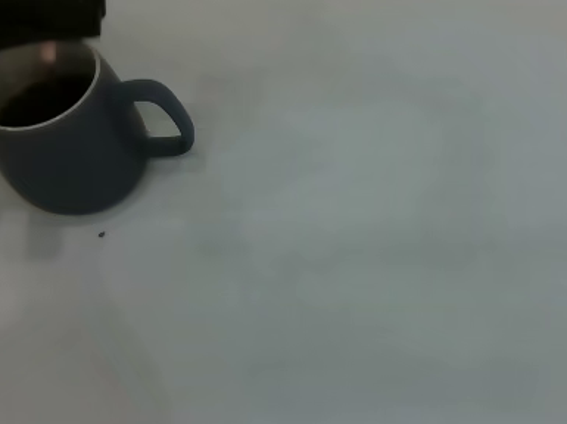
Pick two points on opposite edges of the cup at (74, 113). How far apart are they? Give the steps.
Physical span ≈ 9.1 cm
Endpoints: (0, 168), (120, 80)
Span in pixels = sqrt((120 - 0)^2 + (168 - 80)^2) = 149 px
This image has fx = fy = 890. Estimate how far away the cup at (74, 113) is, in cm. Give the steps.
Distance = focal length * physical span / span in pixels = 890 * 9.1 / 149 = 54.4 cm
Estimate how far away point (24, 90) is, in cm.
58.5
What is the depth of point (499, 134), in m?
0.613
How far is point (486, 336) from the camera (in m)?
0.536
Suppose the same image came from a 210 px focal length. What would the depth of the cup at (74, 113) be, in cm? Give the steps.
Distance = focal length * physical span / span in pixels = 210 * 9.1 / 149 = 12.8 cm
